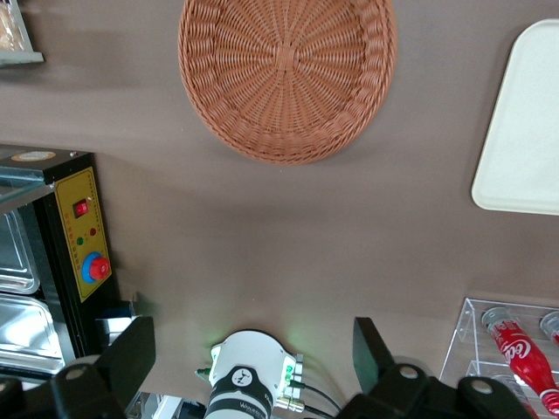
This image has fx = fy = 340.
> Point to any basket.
column 287, row 70
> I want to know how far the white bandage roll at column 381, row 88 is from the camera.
No white bandage roll in view.
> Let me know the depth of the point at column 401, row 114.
511 mm.
